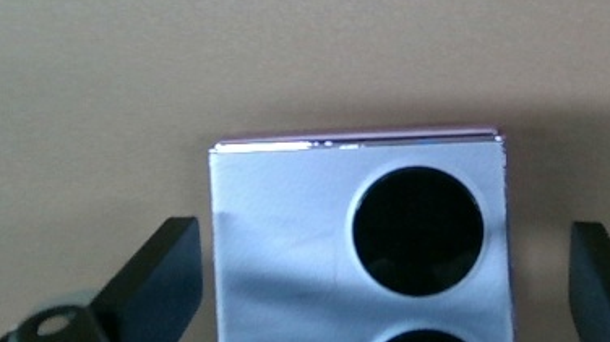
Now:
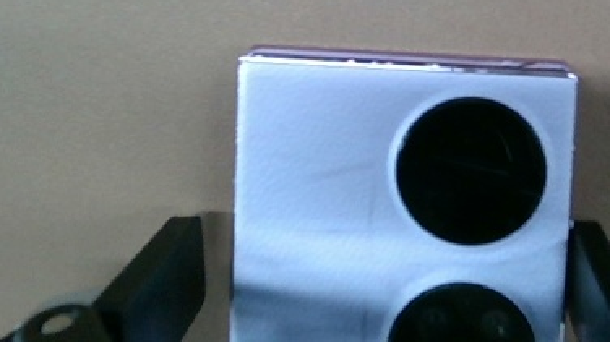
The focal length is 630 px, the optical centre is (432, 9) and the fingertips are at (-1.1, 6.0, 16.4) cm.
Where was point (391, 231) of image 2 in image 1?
[354, 290]
